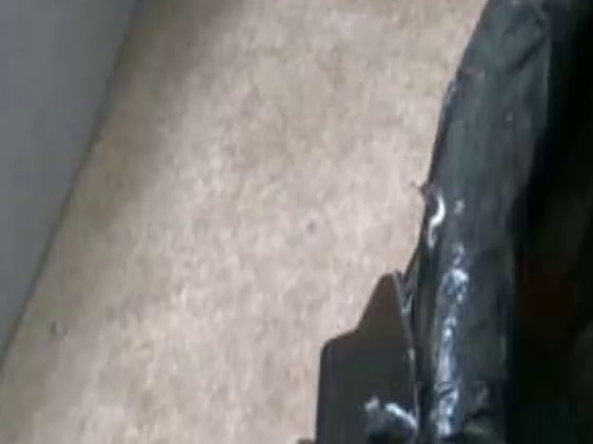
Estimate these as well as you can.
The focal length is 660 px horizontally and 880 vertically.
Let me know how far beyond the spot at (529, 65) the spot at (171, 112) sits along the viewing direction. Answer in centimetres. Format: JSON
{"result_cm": 51.1}

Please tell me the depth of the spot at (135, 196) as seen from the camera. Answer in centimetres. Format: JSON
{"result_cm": 58.4}

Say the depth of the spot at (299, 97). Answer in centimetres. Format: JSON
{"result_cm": 61.7}

